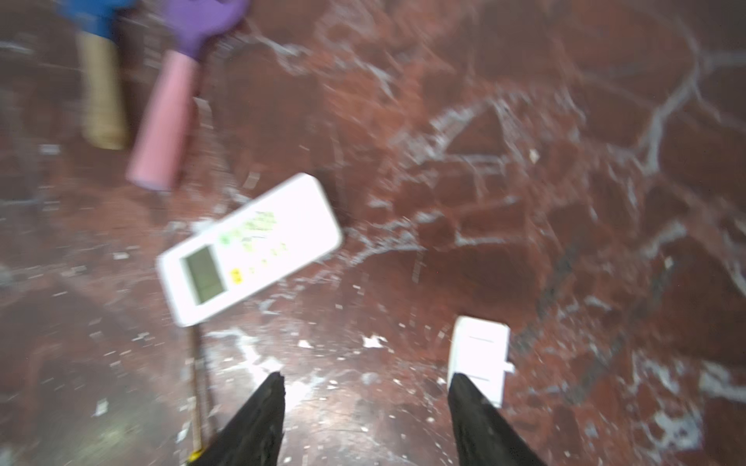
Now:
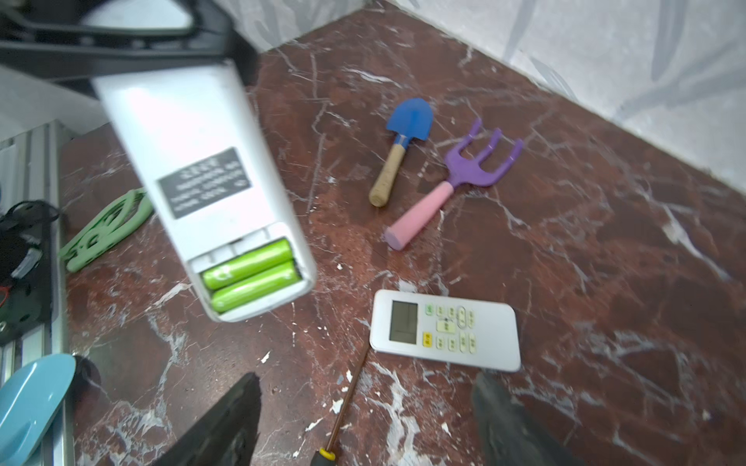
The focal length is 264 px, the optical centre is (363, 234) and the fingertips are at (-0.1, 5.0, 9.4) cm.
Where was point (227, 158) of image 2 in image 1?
out of view
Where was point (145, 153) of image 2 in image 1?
out of view
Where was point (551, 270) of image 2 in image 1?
[347, 92]
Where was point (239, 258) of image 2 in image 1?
out of view
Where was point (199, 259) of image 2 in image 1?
out of view
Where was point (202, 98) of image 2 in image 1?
out of view
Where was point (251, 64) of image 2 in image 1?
out of view
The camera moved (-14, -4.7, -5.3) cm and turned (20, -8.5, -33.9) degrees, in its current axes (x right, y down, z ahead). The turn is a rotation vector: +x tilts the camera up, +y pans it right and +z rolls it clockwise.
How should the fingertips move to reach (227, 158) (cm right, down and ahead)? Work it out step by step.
In image 1: out of view, so can't triangulate
Depth ≈ 11.0 cm
Right of the camera ≈ -5.7 cm
Down from the camera ≈ -3.0 cm
From the fingertips = (right, down, depth) - fingertips = (-5.7, -3.0, 11.0) - (-0.1, 5.0, 9.4) = (-5.6, -8.0, 1.6) cm
Would closing now pinch that exact spot? no
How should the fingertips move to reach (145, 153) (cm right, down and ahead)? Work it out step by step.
In image 1: out of view, so can't triangulate
Depth ≈ 10.9 cm
Right of the camera = (x - centre x) · depth / focal length = (145 - 363) · 10.9 / 264 = -9.0 cm
Down from the camera = (y - centre y) · depth / focal length = (153 - 234) · 10.9 / 264 = -3.3 cm
From the fingertips = (right, down, depth) - fingertips = (-9.0, -3.3, 10.9) - (-0.1, 5.0, 9.4) = (-8.9, -8.3, 1.5) cm
Would closing now pinch that exact spot? no
